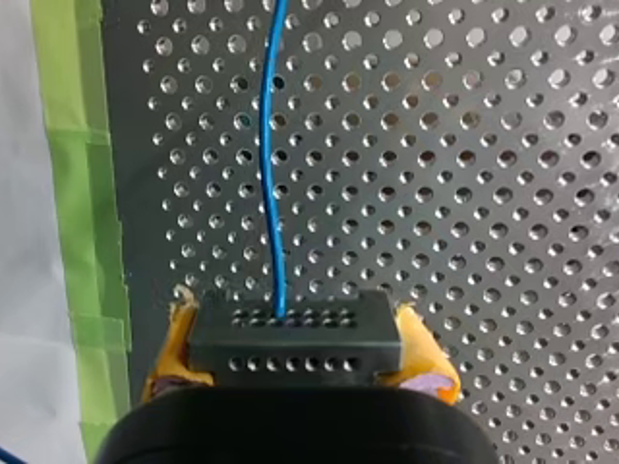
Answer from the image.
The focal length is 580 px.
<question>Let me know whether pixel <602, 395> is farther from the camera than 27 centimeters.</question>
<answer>yes</answer>
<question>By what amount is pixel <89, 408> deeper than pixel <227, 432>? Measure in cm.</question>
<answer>34.6</answer>
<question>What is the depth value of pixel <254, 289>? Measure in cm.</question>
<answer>36.1</answer>
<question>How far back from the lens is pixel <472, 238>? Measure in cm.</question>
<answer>32.8</answer>
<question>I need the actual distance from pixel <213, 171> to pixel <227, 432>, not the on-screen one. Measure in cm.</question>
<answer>27.1</answer>
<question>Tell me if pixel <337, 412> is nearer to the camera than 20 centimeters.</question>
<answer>yes</answer>
